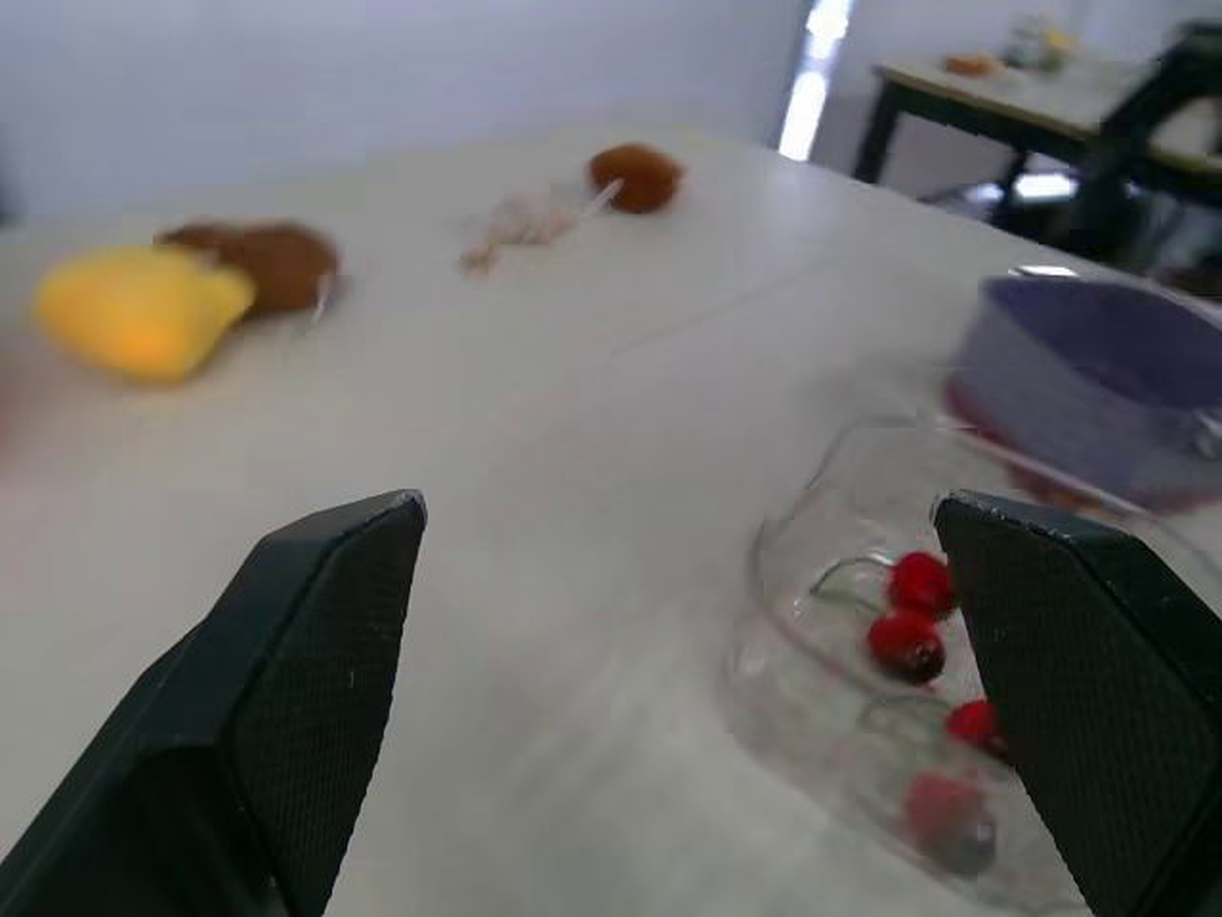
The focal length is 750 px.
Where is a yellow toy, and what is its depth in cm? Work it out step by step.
Position in the image: (138, 310)
Opposite edges: (118, 371), (162, 247)
Apparent size = √((162 − 118)² + (371 − 247)²) = 132 px
True size ≈ 6.7 cm
Depth = focal length × true size ÷ apparent size = 750 × 6.7 ÷ 132 = 38.1 cm
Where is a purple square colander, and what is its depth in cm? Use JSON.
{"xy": [1127, 430], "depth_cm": 37.0}
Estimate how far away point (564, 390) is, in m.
0.42
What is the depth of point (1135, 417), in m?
0.36
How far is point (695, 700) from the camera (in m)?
0.28
